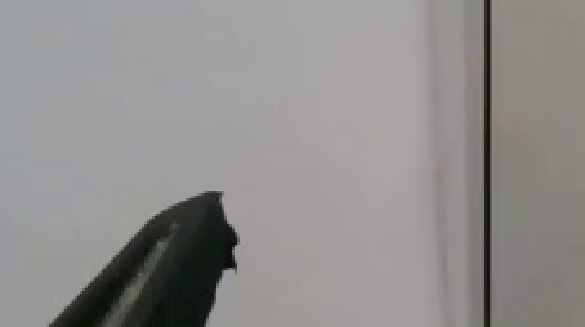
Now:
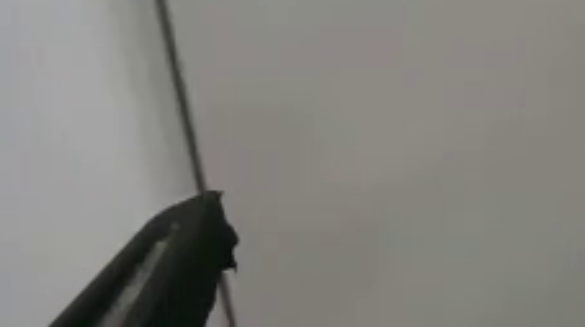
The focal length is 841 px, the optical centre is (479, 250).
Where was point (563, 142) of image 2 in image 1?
out of view
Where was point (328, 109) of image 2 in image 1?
out of view
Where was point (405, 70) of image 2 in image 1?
out of view
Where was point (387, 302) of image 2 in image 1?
out of view
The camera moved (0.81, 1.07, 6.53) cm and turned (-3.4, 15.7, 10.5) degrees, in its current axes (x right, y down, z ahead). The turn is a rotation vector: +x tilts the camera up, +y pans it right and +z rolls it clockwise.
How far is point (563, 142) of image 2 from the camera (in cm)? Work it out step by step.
Match in image 1: out of view, so can't triangulate
Depth ~ 45.9 cm
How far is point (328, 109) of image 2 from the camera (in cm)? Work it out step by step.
Match in image 1: out of view, so can't triangulate
Depth ~ 37.5 cm
